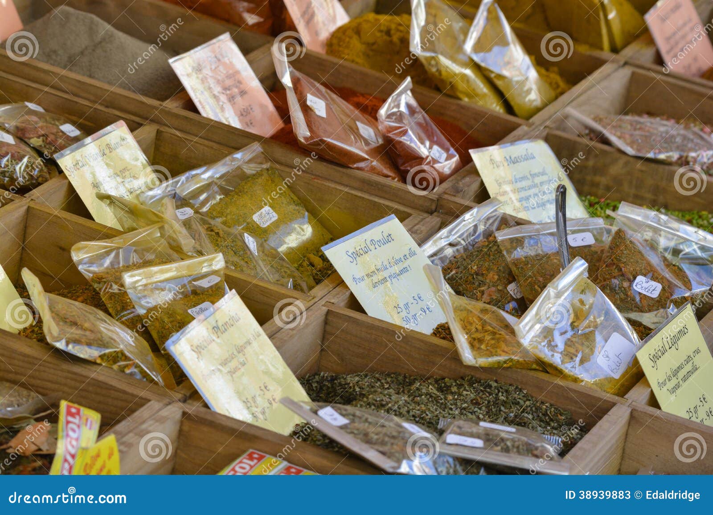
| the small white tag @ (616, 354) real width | 1.1 inches |
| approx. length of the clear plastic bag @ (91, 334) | 6.0 inches |
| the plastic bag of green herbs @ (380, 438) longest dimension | 6.4 inches |
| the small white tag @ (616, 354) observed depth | 45.0 inches |
